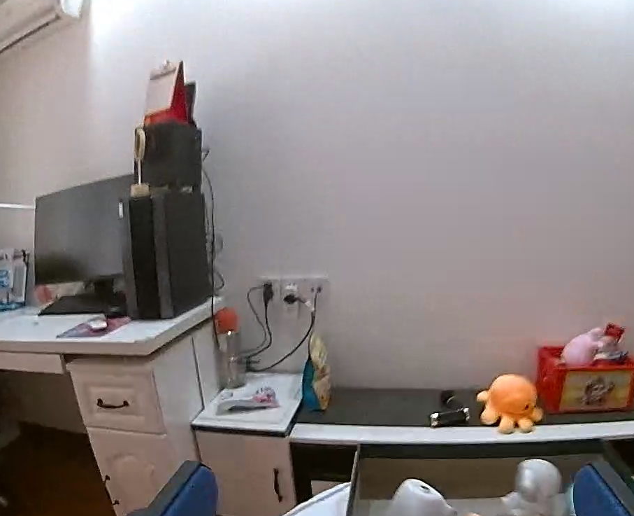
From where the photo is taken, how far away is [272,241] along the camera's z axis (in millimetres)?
1451

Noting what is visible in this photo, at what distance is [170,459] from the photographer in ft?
3.328

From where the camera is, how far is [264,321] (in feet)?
4.800

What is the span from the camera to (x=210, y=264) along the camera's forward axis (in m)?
1.483

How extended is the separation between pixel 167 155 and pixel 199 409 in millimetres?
755

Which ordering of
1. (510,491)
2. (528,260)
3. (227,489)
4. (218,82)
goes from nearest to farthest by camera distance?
1. (510,491)
2. (227,489)
3. (528,260)
4. (218,82)

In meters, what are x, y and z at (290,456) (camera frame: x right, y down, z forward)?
(-0.087, 0.542, 1.105)

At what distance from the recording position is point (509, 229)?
4.275ft

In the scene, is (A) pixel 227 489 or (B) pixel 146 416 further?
(A) pixel 227 489

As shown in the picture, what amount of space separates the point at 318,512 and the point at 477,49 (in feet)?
4.661

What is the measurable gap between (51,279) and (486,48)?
1760 millimetres

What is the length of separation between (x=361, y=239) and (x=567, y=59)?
97.5cm

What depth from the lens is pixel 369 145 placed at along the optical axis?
1.367 metres

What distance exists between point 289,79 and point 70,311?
1.099 metres

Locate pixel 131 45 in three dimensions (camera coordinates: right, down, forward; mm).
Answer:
(-783, -892, 1509)

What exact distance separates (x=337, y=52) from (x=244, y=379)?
3.751ft

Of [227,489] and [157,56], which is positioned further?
[157,56]

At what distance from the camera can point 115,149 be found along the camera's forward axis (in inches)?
60.93

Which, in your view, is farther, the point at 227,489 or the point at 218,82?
the point at 218,82

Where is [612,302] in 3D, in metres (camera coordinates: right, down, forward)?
(1.025, 0.119, 1.247)

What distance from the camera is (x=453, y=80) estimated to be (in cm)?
129.8

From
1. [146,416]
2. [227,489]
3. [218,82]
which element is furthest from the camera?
[218,82]

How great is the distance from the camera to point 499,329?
133.2 centimetres
